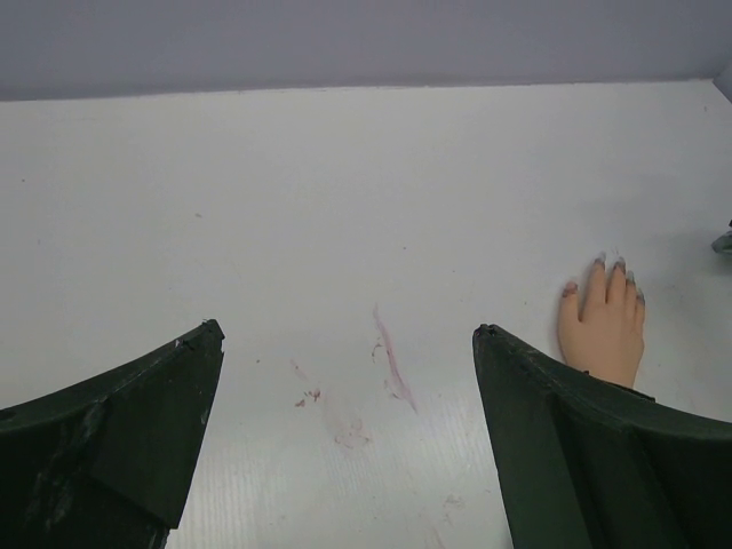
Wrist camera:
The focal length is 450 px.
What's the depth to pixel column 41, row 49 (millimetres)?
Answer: 506
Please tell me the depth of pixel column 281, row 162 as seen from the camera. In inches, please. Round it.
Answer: 22
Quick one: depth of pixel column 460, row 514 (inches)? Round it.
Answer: 15
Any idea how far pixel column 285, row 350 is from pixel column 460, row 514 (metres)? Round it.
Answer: 0.21
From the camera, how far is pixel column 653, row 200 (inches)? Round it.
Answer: 24
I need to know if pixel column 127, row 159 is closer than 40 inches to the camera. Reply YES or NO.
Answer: YES.
